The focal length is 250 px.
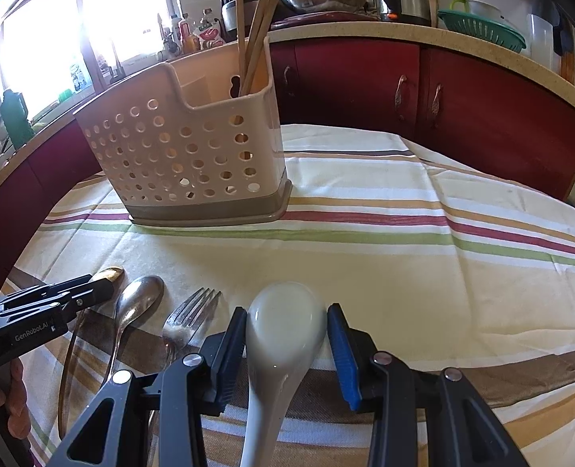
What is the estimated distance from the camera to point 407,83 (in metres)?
0.39

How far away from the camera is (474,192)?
0.21m

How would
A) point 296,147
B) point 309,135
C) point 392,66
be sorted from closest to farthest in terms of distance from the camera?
point 296,147, point 309,135, point 392,66

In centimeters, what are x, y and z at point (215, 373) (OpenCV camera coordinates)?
(-2.4, 4.6, 6.9)

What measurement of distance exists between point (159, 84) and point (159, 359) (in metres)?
0.18

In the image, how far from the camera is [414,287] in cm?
14.3

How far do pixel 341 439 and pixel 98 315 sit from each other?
0.684 feet

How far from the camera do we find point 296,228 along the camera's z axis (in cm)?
19.7

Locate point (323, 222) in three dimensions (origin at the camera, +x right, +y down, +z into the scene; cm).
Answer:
(3.0, -0.9, 19.8)

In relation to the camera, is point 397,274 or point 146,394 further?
point 397,274

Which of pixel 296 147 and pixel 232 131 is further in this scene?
pixel 296 147

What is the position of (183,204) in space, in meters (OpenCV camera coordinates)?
(-0.094, -0.027, 0.206)

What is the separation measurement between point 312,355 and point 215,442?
0.08 metres

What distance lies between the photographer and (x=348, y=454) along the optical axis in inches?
3.19

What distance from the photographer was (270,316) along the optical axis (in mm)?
109

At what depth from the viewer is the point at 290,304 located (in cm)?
11.2

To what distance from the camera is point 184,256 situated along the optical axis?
0.628 ft

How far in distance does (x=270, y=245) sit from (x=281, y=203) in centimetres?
4.4

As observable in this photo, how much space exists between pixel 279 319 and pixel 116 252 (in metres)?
0.20

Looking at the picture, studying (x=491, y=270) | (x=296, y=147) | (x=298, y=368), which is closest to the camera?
(x=298, y=368)

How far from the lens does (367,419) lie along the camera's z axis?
0.09 m

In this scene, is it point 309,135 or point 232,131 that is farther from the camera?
point 309,135

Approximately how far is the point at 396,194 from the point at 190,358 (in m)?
0.21
